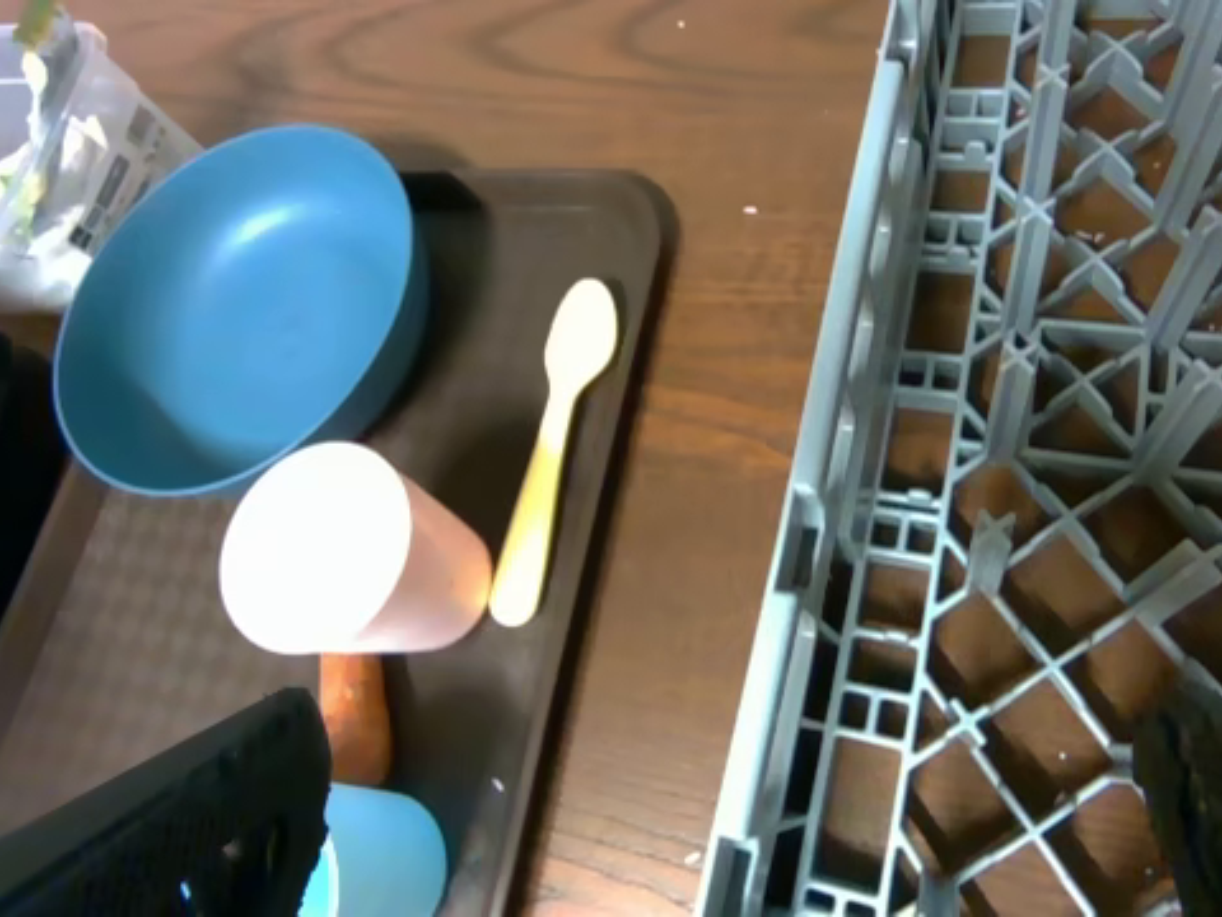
is the pink cup thinner than 4 centimetres across
(yes/no)
no

Which one is more in the foreground, the light-blue bowl @ column 248, row 314 or the pink cup? Answer in a sentence.
Pretty sure it's the pink cup.

How far is the light-blue bowl @ column 248, row 314 away from the tray @ column 123, row 663 (cm)? Tell me briefly.
Around 18.8 centimetres.

